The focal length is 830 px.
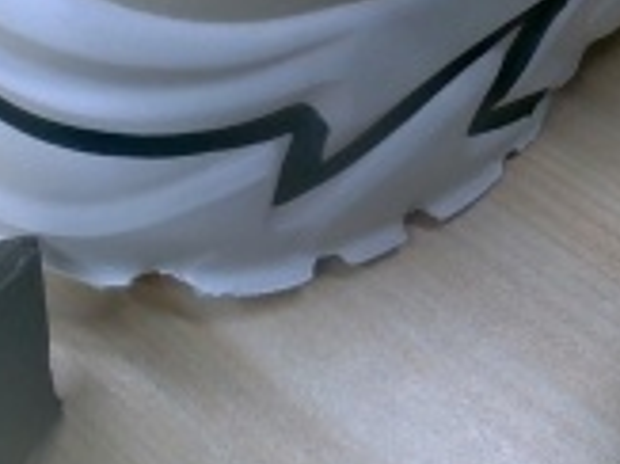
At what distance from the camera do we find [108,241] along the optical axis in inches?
3.71

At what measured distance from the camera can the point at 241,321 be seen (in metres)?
0.106

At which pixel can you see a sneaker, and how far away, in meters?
(302, 24), 0.080 meters

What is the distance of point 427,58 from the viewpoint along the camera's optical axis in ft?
0.292

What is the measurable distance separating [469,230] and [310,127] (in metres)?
0.034

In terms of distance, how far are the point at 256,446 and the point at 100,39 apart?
0.165 feet

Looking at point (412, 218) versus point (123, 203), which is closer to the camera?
point (123, 203)

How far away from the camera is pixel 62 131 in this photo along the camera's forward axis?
0.088m

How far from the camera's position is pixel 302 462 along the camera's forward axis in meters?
0.098

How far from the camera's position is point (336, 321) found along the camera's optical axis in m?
0.106

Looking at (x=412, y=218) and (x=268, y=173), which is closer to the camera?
(x=268, y=173)

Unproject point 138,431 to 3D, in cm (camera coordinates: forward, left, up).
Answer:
(10.0, 2.1, -2.4)

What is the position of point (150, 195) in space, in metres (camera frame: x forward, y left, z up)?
(0.090, 0.018, 0.004)

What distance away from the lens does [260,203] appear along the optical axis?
9.3 cm

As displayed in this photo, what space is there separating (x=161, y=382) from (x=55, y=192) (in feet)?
0.090

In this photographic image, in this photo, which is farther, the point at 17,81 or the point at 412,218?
the point at 412,218

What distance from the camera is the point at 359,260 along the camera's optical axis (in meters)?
0.107

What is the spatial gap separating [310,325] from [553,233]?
0.117ft
